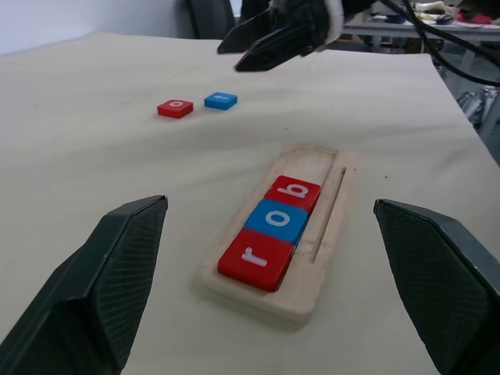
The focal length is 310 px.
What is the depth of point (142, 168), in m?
0.27
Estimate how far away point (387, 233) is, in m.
0.10
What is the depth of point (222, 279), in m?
0.16
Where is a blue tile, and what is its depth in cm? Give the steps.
Location: (280, 220)
Edges: (253, 210), (303, 229)
Size in pixels = √((303 − 253)² + (229 − 210)²) = 53 px
Real size ≈ 3.3 cm
Distance = focal length × real size ÷ size in pixels = 310 × 3.3 ÷ 53 = 19.3 cm
